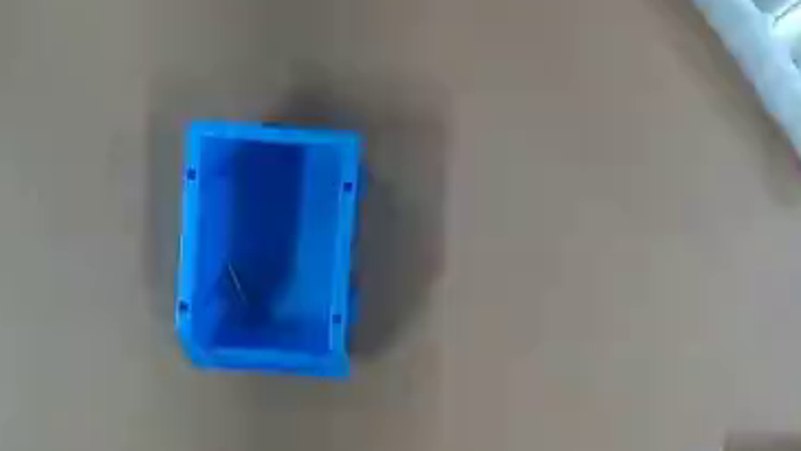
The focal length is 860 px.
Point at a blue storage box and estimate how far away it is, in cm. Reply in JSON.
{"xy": [269, 192], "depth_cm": 63.5}
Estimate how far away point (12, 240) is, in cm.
63.5
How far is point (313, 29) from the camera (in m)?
0.63
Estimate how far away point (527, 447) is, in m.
0.65
